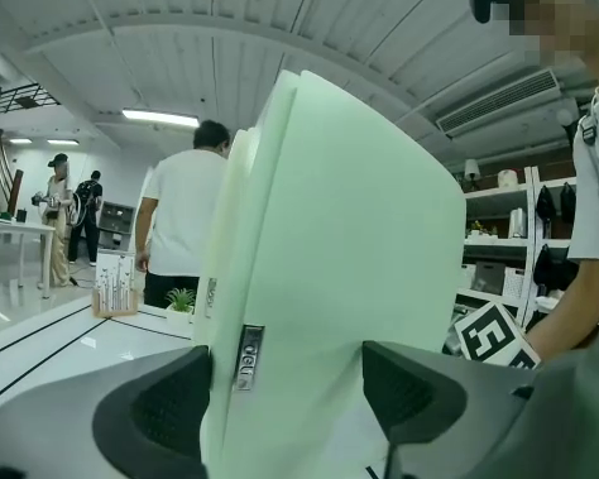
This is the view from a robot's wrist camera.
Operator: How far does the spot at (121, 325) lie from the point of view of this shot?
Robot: The spot at (121, 325) sits about 10.7 in away.
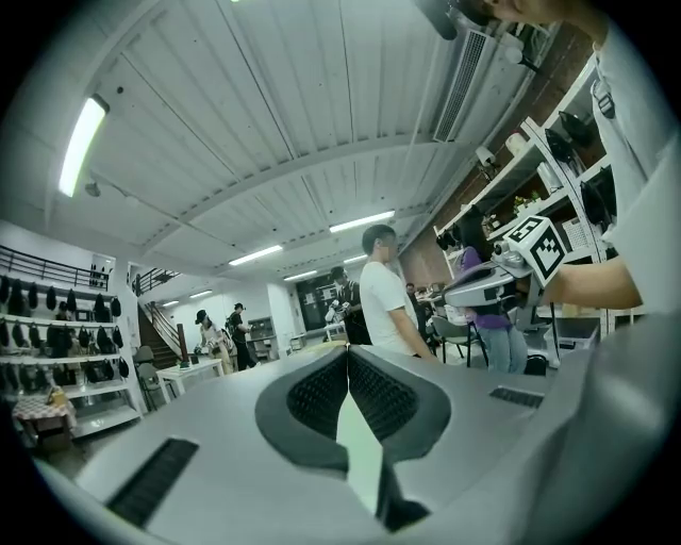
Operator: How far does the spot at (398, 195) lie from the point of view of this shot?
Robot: The spot at (398, 195) sits about 113.0 in away.
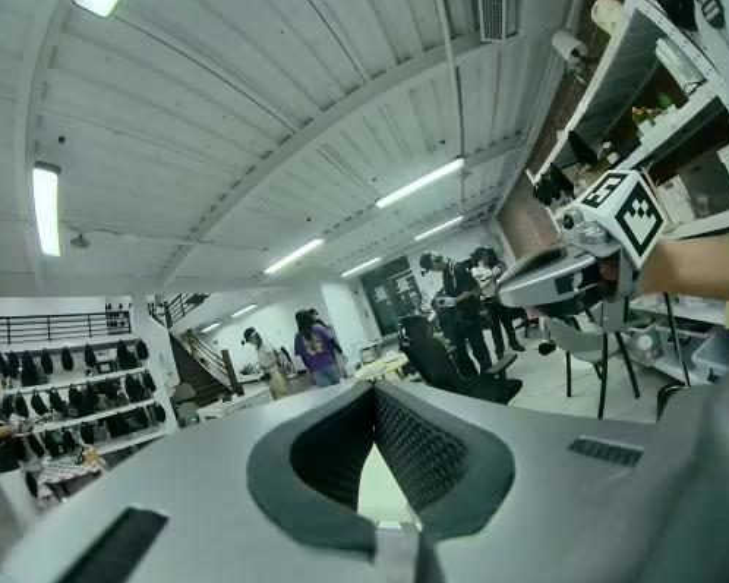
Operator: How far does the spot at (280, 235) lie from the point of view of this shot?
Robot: The spot at (280, 235) sits about 133.1 in away.
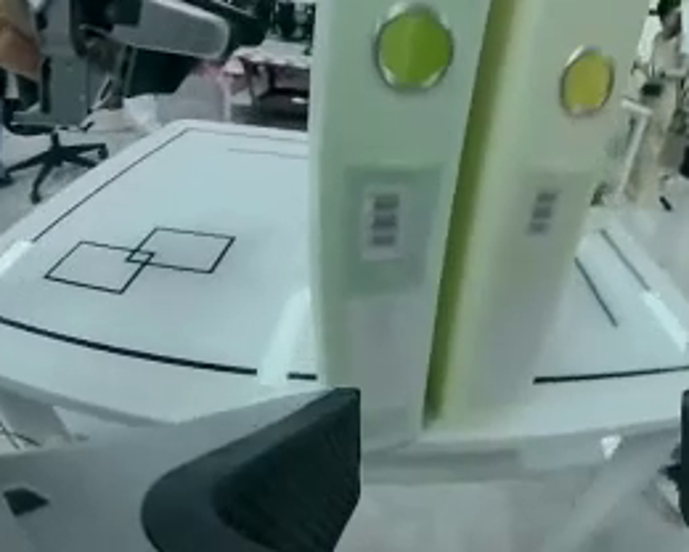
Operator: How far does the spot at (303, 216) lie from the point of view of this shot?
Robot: The spot at (303, 216) sits about 20.9 in away.
